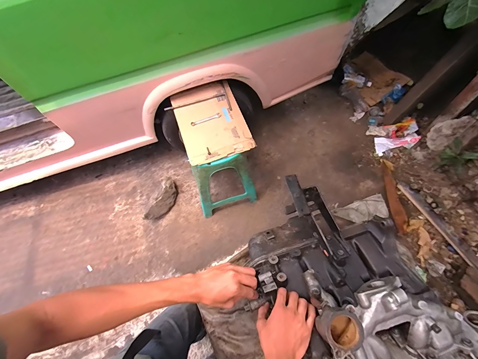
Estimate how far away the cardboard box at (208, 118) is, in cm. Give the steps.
Endpoints: (201, 86), (224, 157)
Real size ≈ 33.2 cm
Size in pixels = √((224 − 201)² + (157 − 86)²) = 75 px
Focal length ≈ 240 px
Depth = focal length × real size / size in pixels = 240 × 33.2 / 75 = 106.2 cm
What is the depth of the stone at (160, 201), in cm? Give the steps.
Endpoints: (173, 179), (145, 219)
Real size ≈ 28.2 cm
Size in pixels = √((173 − 145)² + (219 − 179)²) = 49 px
Depth = focal length × real size / size in pixels = 240 × 28.2 / 49 = 138.1 cm
